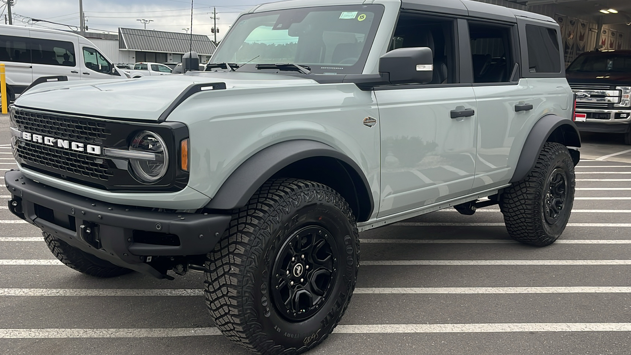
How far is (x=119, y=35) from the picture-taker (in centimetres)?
6624

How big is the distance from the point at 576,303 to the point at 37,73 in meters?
16.8

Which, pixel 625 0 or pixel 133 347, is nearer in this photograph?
pixel 133 347

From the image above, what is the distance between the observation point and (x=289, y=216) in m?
2.84

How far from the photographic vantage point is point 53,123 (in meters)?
2.94

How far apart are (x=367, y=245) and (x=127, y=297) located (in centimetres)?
213

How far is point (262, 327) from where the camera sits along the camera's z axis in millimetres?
2817

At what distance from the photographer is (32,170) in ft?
10.6

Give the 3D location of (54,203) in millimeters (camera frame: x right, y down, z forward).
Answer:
(-1274, 129, 2857)

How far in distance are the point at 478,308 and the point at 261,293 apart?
1631mm

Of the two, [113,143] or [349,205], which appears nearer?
[113,143]

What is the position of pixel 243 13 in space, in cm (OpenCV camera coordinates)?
(-57, -129, 463)

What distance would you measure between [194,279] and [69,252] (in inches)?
33.9

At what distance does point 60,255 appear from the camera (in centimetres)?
384

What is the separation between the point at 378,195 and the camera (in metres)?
3.49

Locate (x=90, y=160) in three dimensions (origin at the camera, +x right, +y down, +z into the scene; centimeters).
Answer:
(-106, -8, 276)

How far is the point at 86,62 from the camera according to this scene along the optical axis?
18.0 meters

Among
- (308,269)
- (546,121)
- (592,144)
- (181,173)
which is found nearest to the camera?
(181,173)

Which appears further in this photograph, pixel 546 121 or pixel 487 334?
pixel 546 121

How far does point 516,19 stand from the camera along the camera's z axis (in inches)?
187

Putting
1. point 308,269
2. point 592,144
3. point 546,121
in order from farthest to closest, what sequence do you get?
point 592,144 → point 546,121 → point 308,269

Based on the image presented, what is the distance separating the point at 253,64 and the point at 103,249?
173cm

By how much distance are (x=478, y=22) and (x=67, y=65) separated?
15.9 m
